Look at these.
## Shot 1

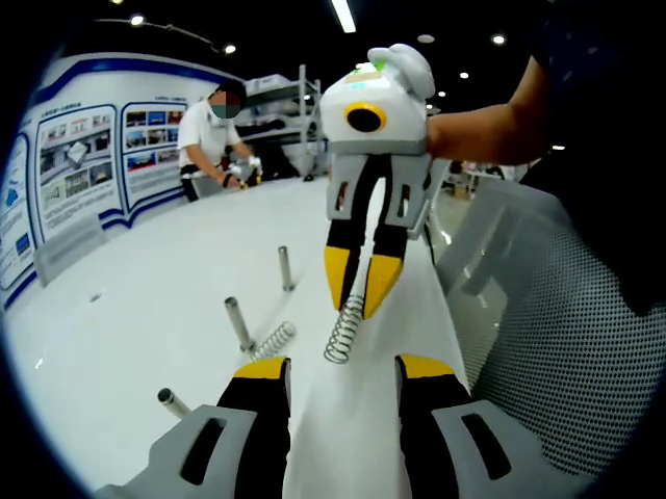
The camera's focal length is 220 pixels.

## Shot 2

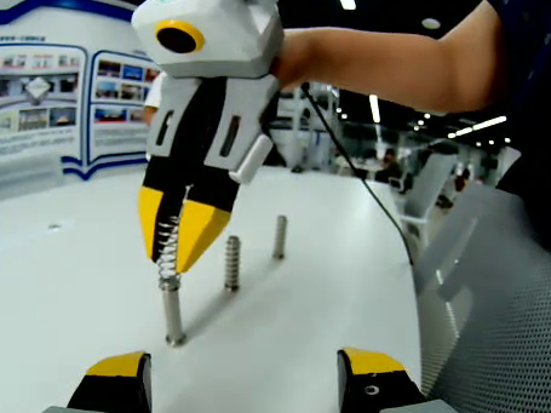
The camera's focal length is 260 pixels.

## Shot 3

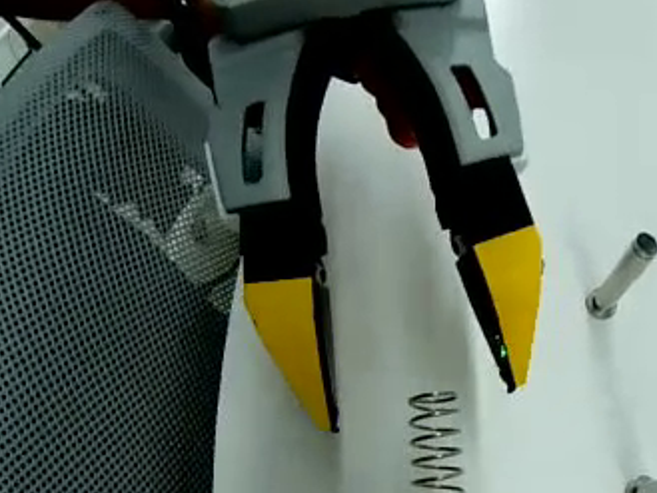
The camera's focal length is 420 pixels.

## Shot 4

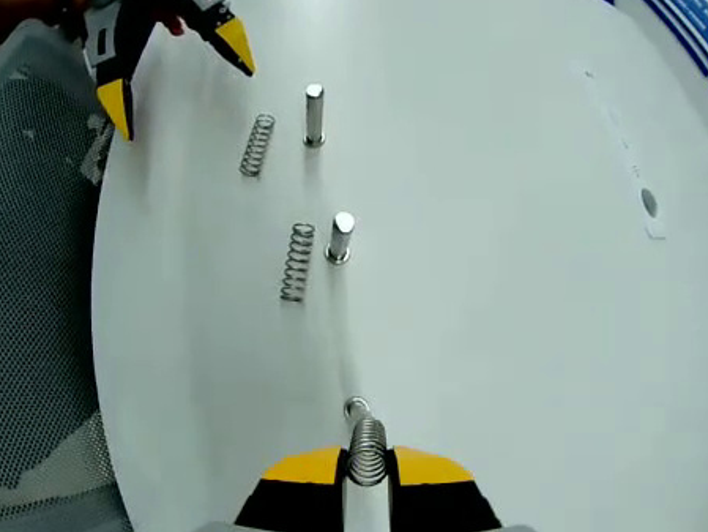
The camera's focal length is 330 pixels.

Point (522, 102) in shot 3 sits 26.7 centimetres from the camera.
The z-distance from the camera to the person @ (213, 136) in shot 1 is 106.6 centimetres.
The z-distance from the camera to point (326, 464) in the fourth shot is 8.7 centimetres.
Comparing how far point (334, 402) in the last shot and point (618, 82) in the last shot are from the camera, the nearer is point (334, 402) in the last shot.
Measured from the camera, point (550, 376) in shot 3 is 16.4 centimetres away.
